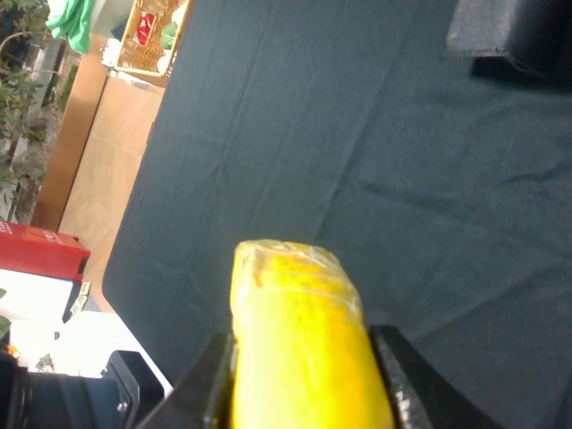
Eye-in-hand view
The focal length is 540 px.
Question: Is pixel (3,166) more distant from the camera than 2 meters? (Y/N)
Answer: Y.

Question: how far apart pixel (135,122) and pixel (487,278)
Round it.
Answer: 2.5 meters.

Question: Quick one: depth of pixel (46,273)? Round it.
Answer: 2.3 meters.

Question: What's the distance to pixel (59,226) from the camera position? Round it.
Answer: 3.1 meters.

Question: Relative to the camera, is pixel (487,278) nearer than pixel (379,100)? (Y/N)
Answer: Y.

